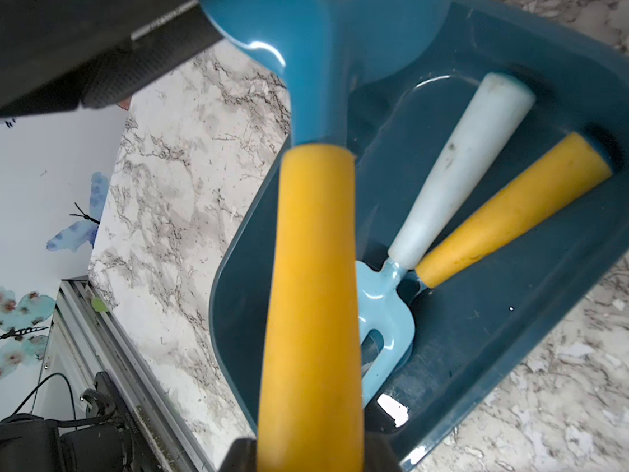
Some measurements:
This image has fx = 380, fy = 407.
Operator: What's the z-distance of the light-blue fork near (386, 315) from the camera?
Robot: ~231 millimeters
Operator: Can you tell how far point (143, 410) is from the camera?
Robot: ~429 millimeters
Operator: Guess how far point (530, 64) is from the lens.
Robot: ~180 millimeters
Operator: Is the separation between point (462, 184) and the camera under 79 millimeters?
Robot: no
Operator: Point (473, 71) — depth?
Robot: ~225 millimeters
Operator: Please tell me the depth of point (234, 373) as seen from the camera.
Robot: ~257 millimeters
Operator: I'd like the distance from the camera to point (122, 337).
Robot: ~483 millimeters
